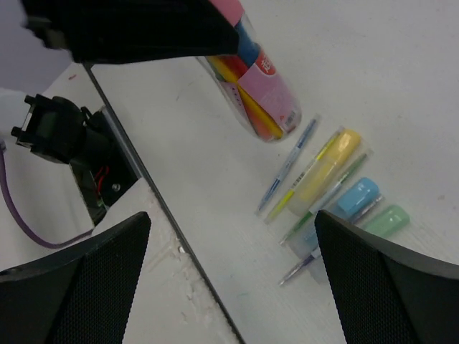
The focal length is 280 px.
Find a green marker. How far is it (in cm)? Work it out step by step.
Pixel: (351, 170)
Opposite edges: (281, 244), (370, 150)
Size in pixels = √((370 − 281)² + (244 − 150)²) = 129 px
Real size ≈ 15.3 cm
Depth = focal length × real size / size in pixels = 280 × 15.3 / 129 = 33.2 cm
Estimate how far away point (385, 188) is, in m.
0.31
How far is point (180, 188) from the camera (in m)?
0.43
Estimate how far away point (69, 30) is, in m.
0.12
